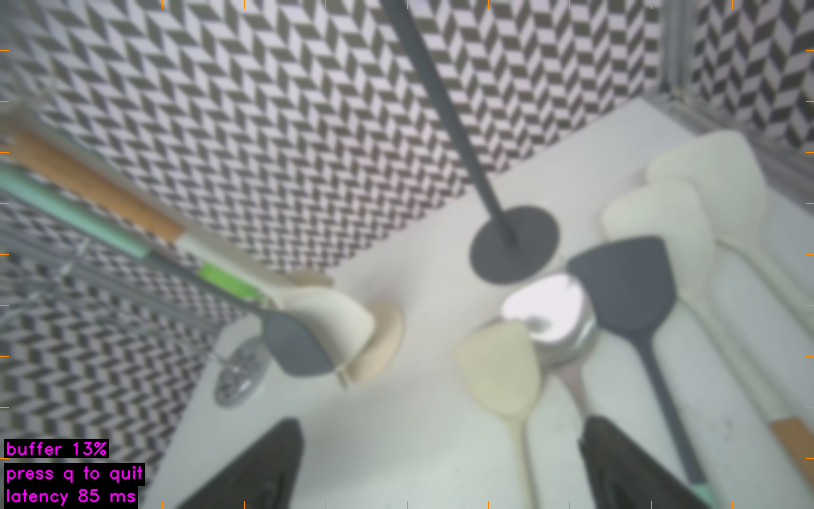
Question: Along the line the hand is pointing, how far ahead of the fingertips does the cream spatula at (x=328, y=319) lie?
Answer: 251 millimetres

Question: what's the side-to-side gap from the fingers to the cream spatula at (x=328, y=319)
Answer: Left: 125 millimetres

